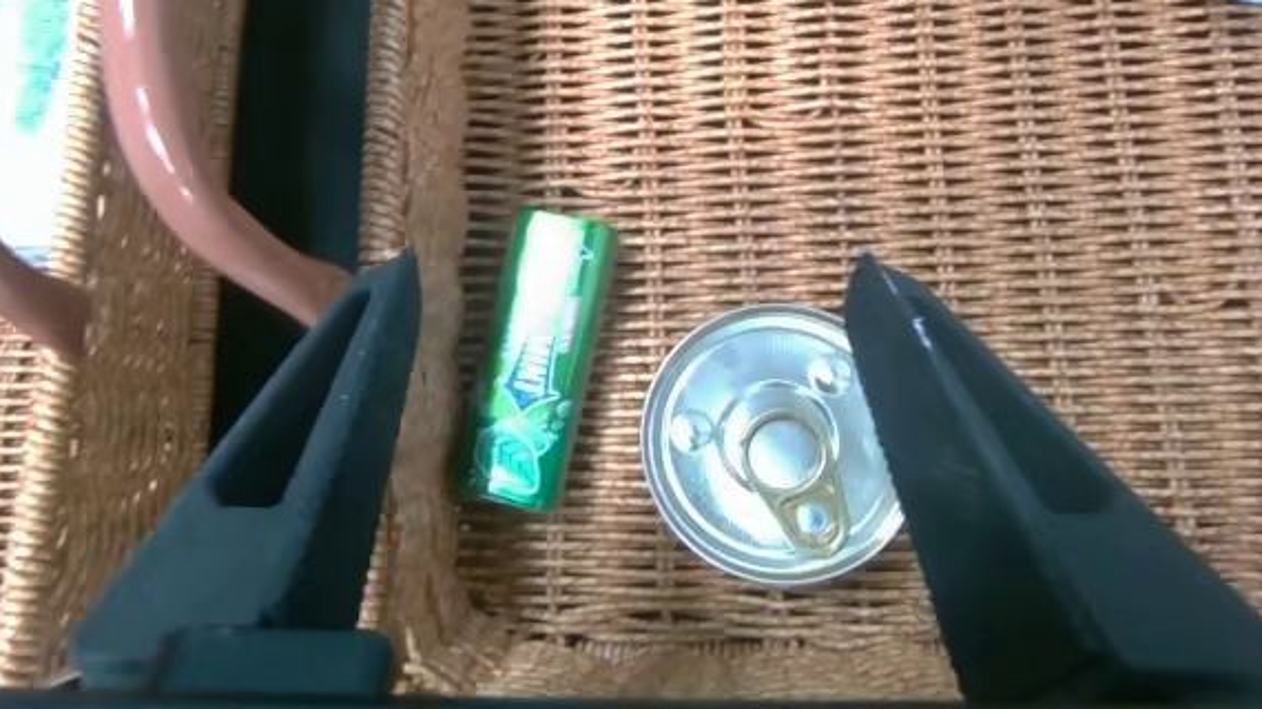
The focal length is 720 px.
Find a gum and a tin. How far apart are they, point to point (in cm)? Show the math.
Gum: pixel (534, 362), depth ≈ 20.2 cm
Tin: pixel (776, 439), depth ≈ 16.8 cm
Gap across the image ≈ 6.1 cm
Depth gap = 20.2 - 16.8 = 3.4 cm
Total distance = √(gap across the image² + depth gap²) = √(6.1² + 3.4²) = 7.0 cm
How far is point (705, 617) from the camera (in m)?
0.20
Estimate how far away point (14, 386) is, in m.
0.24
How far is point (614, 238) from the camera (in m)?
0.21
